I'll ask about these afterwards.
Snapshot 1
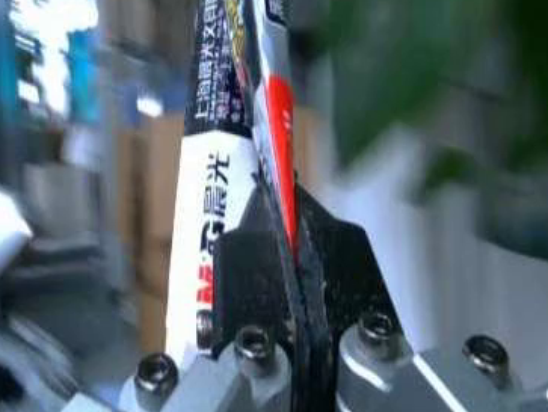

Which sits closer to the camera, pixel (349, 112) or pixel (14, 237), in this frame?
Pixel (14, 237).
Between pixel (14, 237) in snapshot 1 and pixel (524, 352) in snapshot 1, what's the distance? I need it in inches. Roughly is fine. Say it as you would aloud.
Eighteen inches.
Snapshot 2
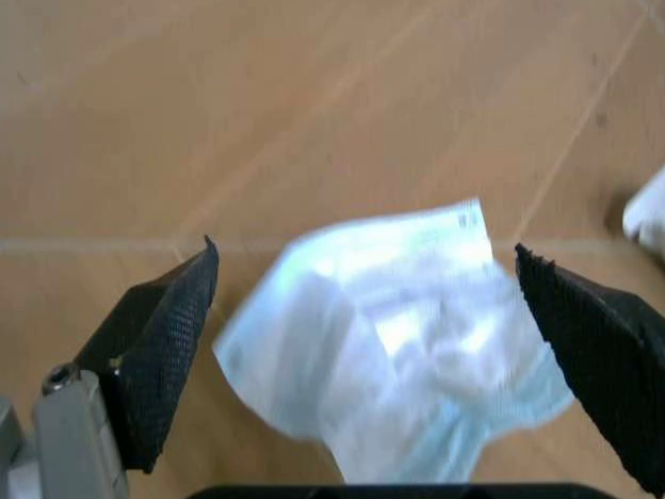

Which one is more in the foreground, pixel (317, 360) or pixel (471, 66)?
Pixel (317, 360).
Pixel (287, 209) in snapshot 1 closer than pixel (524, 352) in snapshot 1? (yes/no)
Yes.
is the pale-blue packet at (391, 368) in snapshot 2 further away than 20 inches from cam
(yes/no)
No.
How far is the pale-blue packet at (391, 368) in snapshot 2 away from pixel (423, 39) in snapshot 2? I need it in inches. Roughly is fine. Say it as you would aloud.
Eight inches.
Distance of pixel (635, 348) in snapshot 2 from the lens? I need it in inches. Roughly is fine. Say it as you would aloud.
Three inches.
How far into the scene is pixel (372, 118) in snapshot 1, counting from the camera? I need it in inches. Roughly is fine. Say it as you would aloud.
Fourteen inches.
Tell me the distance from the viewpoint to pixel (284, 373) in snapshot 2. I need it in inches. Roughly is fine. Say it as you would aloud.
Seven inches.
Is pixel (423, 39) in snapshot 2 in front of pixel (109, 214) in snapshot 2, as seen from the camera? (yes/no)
No.
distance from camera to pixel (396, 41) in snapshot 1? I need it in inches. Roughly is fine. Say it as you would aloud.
Fourteen inches.
